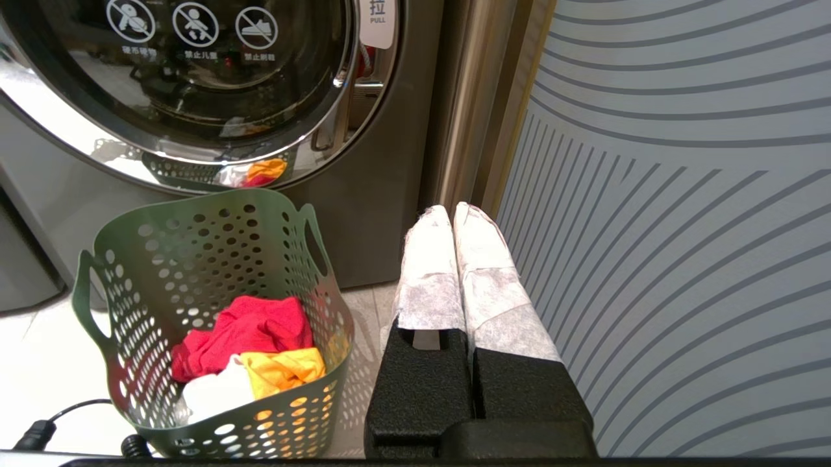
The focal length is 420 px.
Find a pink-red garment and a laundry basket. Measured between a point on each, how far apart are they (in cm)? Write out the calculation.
Pink-red garment: pixel (261, 325), depth: about 66.6 cm
Laundry basket: pixel (195, 251), depth: about 70.8 cm
Difference in the image plane: about 17.3 cm
Depth difference = 70.8 - 66.6 = 4.2 cm
Straight-line distance = sqrt(difference in the image plane^2 + depth difference^2) = sqrt(17.3^2 + 4.2^2) = 17.8 cm
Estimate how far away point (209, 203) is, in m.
0.673
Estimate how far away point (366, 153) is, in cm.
72.4
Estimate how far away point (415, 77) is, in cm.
66.4
